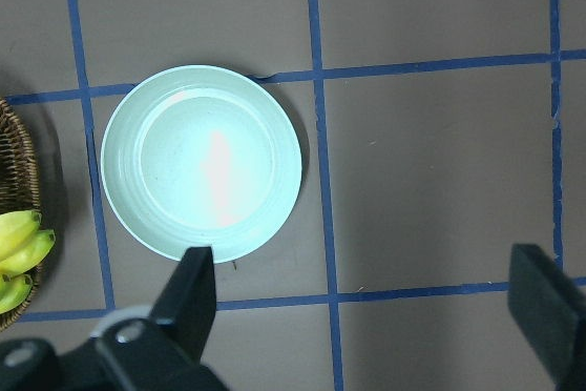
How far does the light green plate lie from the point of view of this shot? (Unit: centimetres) 49.9
